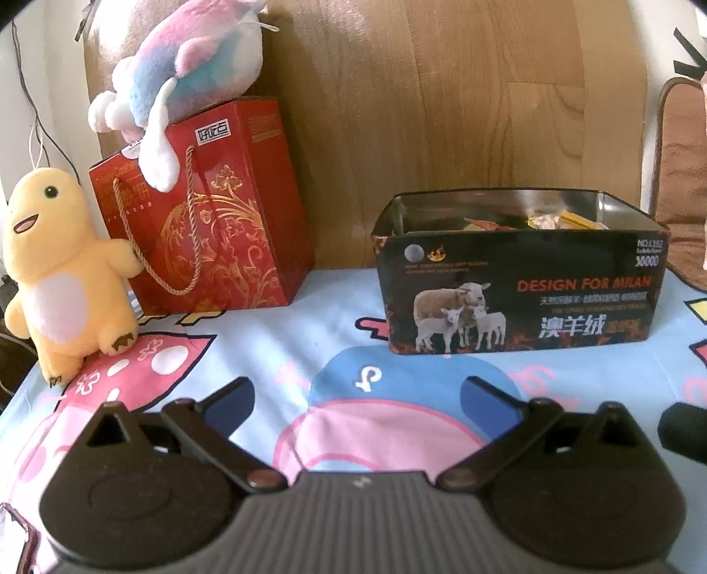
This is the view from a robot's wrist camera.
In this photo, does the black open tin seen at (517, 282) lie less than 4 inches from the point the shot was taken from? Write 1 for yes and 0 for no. 0
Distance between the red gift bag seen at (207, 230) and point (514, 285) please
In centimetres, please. 25.3 centimetres
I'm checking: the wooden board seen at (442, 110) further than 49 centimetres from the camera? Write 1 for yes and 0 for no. 0
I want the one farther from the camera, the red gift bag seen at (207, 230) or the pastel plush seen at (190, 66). The red gift bag
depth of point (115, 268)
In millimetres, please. 262 millimetres
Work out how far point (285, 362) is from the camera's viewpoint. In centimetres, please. 22.6 centimetres
